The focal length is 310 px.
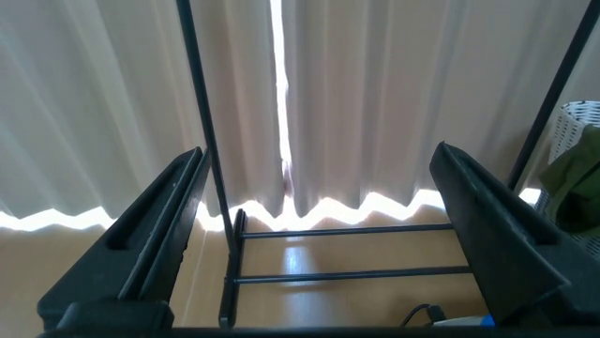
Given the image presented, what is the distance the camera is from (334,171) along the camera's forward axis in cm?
98.9

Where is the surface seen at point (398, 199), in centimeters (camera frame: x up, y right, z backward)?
(-11.0, 35.5, -105.4)

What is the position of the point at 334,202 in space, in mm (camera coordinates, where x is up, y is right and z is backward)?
(-120, 131, -1063)

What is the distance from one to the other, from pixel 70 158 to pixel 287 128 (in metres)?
0.687

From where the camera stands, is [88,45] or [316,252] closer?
[88,45]

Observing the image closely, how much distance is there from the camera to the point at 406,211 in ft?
3.478

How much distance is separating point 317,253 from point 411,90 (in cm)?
54.8

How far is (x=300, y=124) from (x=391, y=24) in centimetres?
33.8

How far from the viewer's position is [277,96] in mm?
815

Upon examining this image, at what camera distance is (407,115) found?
876 millimetres

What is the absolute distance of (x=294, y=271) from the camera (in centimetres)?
89.3

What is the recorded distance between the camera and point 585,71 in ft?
2.682

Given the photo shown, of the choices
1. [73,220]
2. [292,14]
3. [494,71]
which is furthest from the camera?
[73,220]

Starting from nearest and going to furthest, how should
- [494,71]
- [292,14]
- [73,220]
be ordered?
[292,14] < [494,71] < [73,220]

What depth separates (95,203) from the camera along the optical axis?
1.070 meters

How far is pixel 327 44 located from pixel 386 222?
0.604 metres

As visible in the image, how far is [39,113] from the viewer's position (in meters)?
0.851

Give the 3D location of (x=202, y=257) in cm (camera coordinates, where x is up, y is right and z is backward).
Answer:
(-28.2, -29.5, -95.1)

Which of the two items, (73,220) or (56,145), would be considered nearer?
(56,145)

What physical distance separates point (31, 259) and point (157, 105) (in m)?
0.686

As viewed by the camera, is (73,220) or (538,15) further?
(73,220)

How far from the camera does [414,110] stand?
0.861 metres

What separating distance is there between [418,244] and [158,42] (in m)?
0.932
